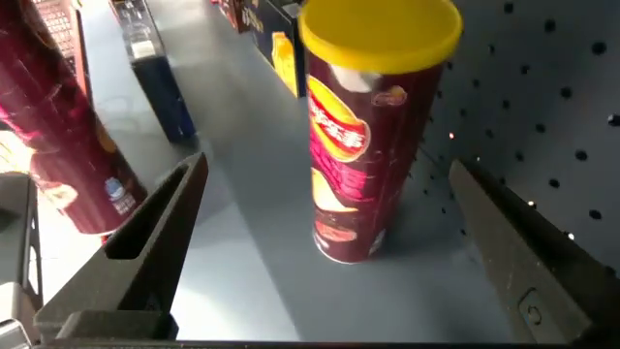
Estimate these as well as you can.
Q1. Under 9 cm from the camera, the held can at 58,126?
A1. no

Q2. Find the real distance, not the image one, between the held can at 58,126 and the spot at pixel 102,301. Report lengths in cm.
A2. ~18.4 cm

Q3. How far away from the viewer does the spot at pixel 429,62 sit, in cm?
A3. ~13.0 cm

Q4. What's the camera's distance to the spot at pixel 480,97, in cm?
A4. ~22.2 cm

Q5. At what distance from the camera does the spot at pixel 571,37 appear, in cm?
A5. ~16.1 cm

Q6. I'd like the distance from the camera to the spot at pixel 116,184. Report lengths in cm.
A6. ~24.5 cm

